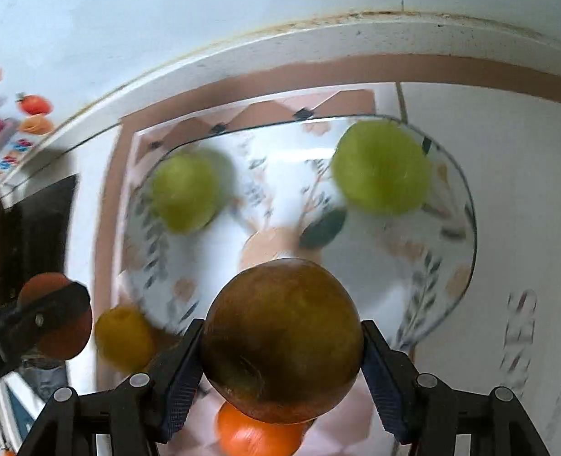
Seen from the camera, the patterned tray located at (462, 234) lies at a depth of 14.7 cm.
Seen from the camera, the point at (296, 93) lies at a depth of 23.3 cm.
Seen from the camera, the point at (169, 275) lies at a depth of 22.8 cm.
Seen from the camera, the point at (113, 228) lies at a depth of 27.9 cm.
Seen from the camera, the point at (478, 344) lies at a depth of 14.7 cm.
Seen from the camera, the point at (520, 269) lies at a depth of 14.6 cm.
